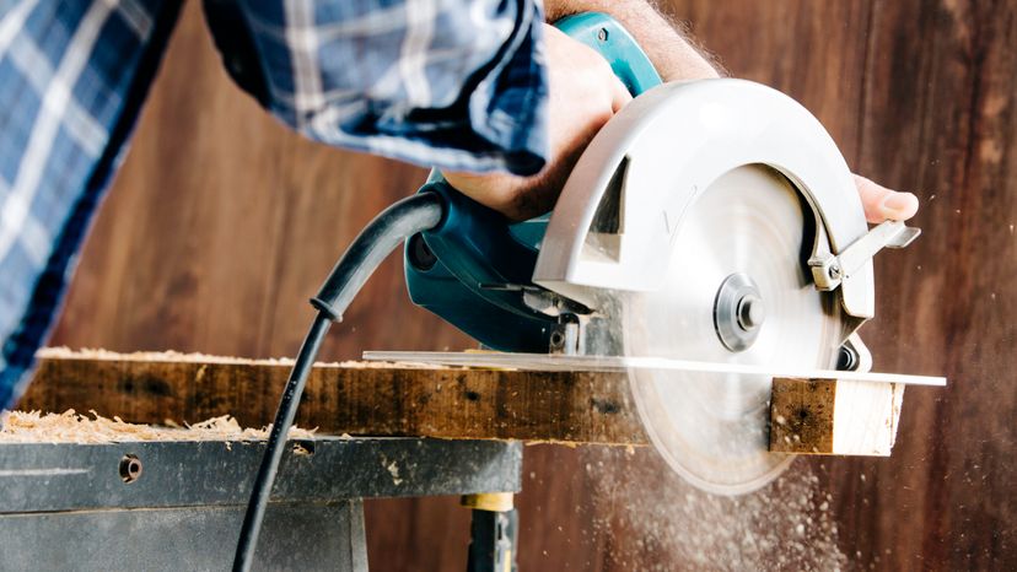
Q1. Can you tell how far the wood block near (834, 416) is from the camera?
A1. Estimated at 99.6 centimeters.

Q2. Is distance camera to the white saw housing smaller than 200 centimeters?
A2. yes

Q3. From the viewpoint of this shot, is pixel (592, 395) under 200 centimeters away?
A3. yes

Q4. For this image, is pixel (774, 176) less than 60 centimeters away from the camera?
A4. no

